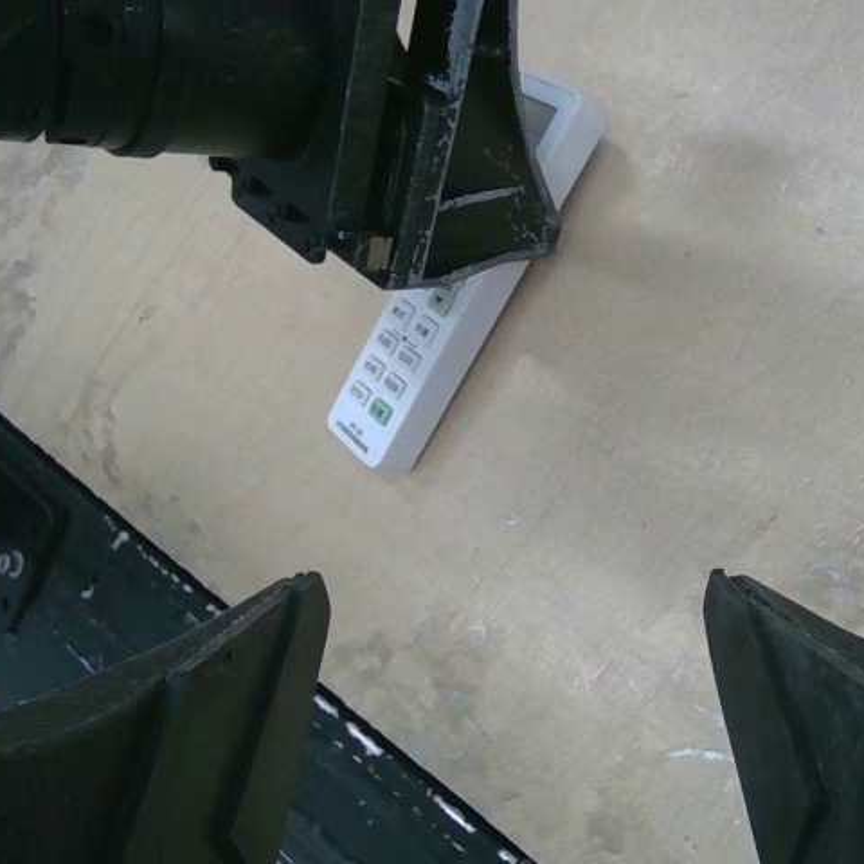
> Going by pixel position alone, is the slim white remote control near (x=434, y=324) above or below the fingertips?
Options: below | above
above
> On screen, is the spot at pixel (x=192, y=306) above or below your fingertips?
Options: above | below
above
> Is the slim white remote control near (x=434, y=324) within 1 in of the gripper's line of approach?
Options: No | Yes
No
